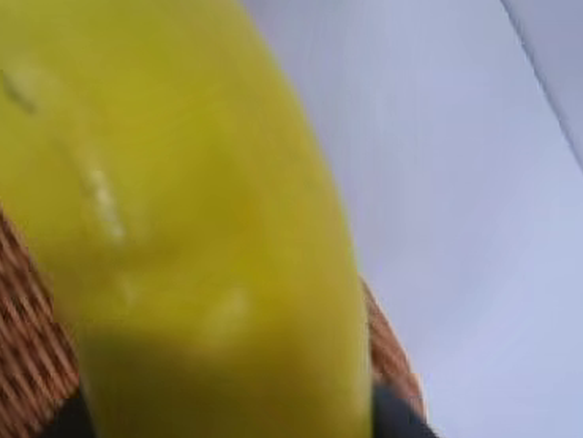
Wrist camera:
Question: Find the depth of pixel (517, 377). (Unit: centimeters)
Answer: 35.0 centimeters

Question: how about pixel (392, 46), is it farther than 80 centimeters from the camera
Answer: No

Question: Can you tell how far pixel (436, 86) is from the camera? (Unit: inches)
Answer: 13.6 inches

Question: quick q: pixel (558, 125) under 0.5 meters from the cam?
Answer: Yes

